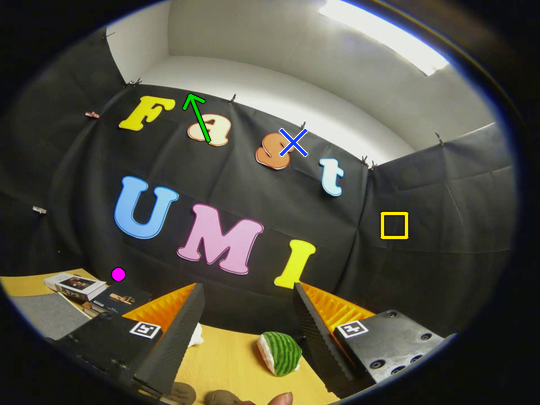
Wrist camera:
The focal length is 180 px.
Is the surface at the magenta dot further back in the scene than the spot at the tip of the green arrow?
No
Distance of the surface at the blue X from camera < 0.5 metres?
No
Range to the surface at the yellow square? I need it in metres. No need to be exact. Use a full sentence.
The scene depth at the surface at the yellow square is 0.91 metres.
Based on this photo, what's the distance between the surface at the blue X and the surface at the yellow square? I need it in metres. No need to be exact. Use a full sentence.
The straight-line distance between the surface at the blue X and the surface at the yellow square is 0.86 metres.
